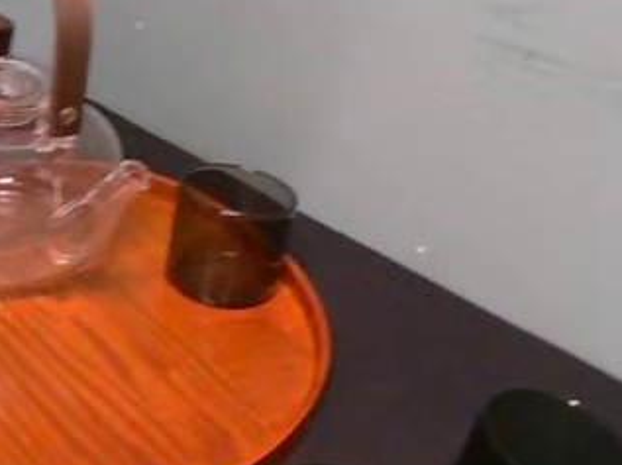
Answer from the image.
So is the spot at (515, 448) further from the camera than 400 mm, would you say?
nope
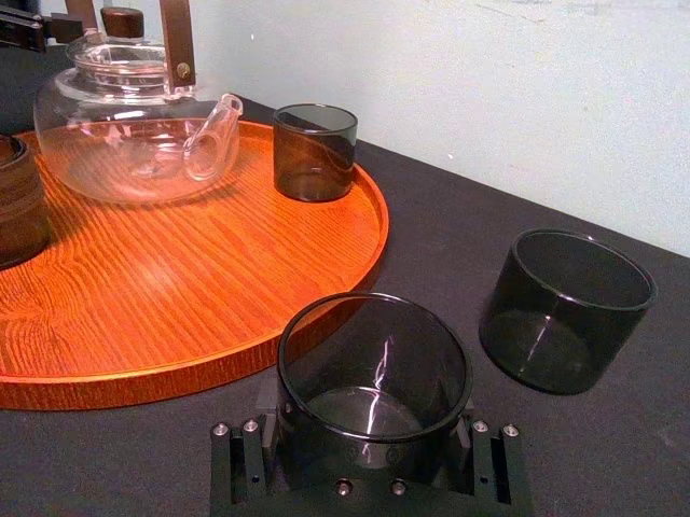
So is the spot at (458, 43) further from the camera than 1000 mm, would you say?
nope
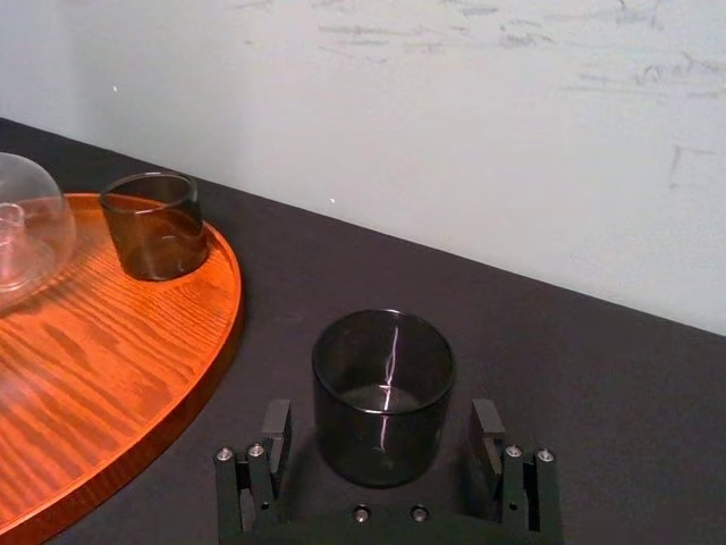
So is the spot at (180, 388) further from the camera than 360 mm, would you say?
nope
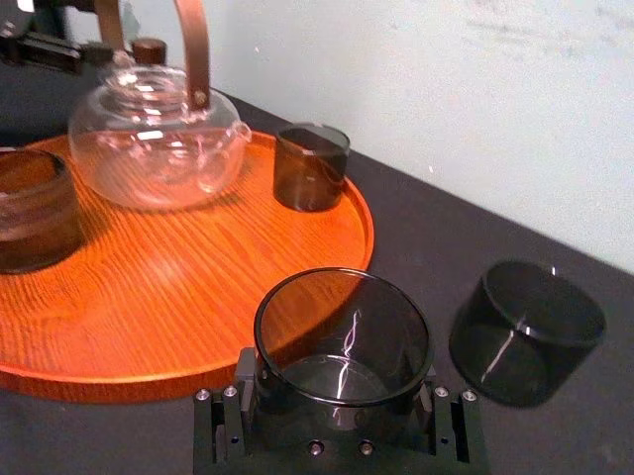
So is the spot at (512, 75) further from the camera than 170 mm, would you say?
yep
